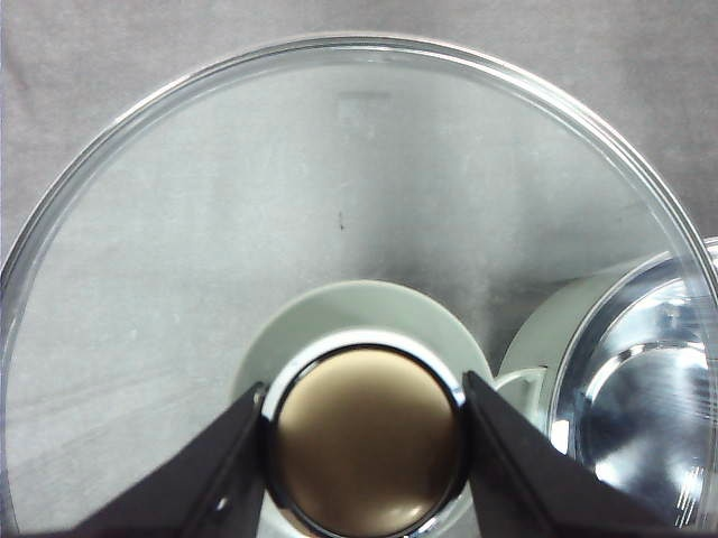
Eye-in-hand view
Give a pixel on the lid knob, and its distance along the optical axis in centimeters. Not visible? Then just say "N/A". 367,438, 10 cm
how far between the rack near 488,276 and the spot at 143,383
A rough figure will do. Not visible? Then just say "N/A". N/A
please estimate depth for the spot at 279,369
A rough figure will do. about 13 cm
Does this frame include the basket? no
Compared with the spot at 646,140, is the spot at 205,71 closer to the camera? yes
